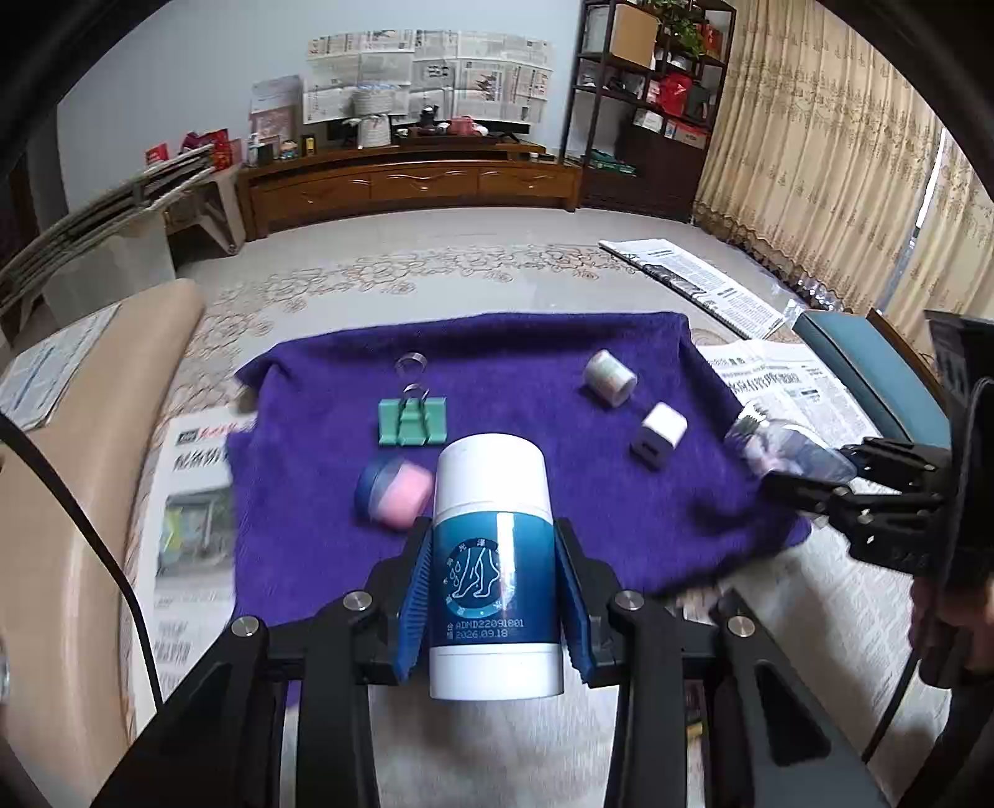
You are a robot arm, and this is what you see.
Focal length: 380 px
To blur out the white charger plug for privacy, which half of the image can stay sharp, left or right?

Left.

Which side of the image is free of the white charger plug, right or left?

Left.

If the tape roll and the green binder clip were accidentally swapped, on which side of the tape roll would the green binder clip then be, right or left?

Right.

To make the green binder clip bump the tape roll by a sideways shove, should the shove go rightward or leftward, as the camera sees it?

Rightward.

